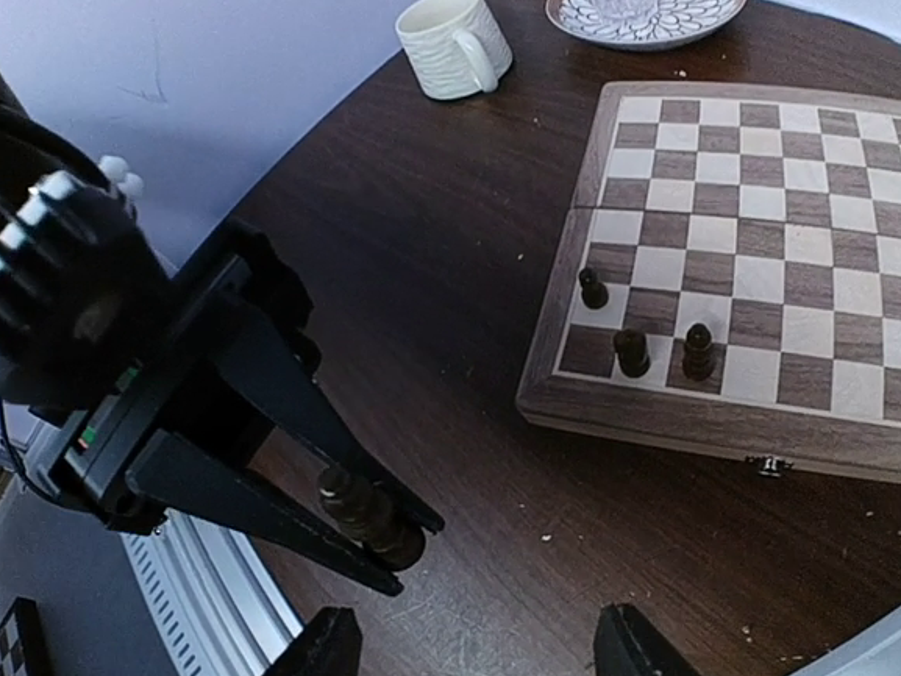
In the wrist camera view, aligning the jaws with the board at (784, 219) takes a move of 7.6 in to the right and 1.9 in up.
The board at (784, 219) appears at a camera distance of 11.0 in.
